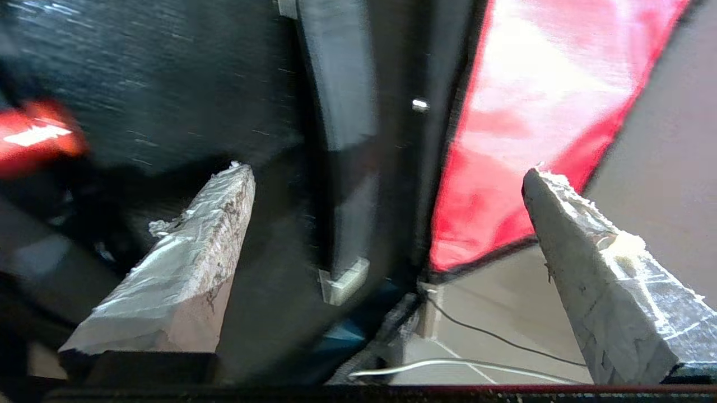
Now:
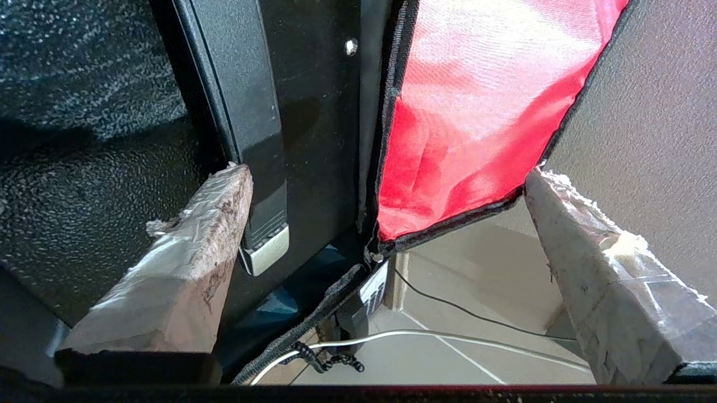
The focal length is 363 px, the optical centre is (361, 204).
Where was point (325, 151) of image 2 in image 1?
[391, 192]
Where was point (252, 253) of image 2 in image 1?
[333, 284]
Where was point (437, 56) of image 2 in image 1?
[490, 107]
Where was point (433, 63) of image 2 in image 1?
[486, 113]
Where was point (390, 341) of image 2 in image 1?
[424, 370]
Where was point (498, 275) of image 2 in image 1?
[536, 304]
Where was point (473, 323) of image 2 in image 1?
[509, 353]
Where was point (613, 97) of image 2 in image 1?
[648, 135]
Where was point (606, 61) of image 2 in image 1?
[643, 105]
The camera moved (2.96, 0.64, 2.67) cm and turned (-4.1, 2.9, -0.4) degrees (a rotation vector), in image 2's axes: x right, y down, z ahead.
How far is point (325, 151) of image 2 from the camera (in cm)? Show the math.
Match in image 1: (391, 192)
Lens distortion: small
Corrected for the turn = (391, 192) rotated by (4.1, -2.9, 0.4) degrees = (373, 166)
Shift in x = 373 - 325 = 48 px
Pixels from centre = 373 - 361 = 12 px
Depth = (focal length · move right - pixels from centre · move ahead) / shift = (363 · 2.96 - 12 · 2.67) / 48 = (1074.48 - 32.04) / 48 = 1042.44 / 48 = 21.7 cm
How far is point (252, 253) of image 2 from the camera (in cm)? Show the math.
Match in image 1: (333, 284)
Lens distortion: small
Corrected for the turn = (333, 284) rotated by (4.1, -2.9, 0.4) degrees = (314, 257)
Shift in x = 314 - 252 = 62 px
Pixels from centre = 314 - 361 = -47 px
Depth = (focal length · move right - pixels from centre · move ahead) / shift = (363 · 2.96 - (-47) · 2.67) / 62 = (1074.48 - (-125.49)) / 62 = 1199.97 / 62 = 19.4 cm
